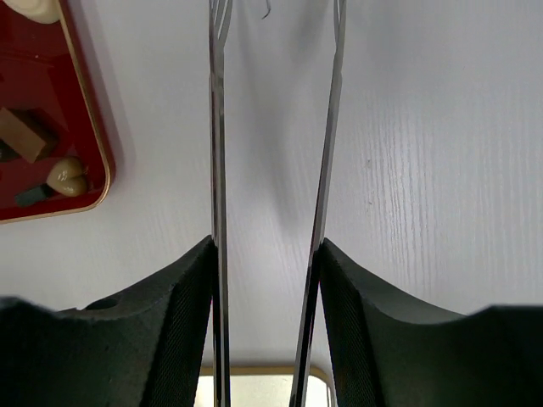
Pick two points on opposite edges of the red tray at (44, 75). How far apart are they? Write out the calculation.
Physical span ≈ 13.2 cm
Opposite edges: (57, 22), (57, 214)
Span in the image = 214 − 22 = 192 px
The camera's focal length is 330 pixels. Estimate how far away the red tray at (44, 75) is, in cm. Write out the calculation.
Distance from the camera = focal length × physical span ÷ span in the image = 330 × 13.2 ÷ 192 = 22.7 cm
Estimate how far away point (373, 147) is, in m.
0.225
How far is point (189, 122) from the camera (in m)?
0.232
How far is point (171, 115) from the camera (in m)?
0.232
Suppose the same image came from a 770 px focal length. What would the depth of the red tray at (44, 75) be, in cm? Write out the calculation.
Distance from the camera = focal length × physical span ÷ span in the image = 770 × 13.2 ÷ 192 = 52.9 cm
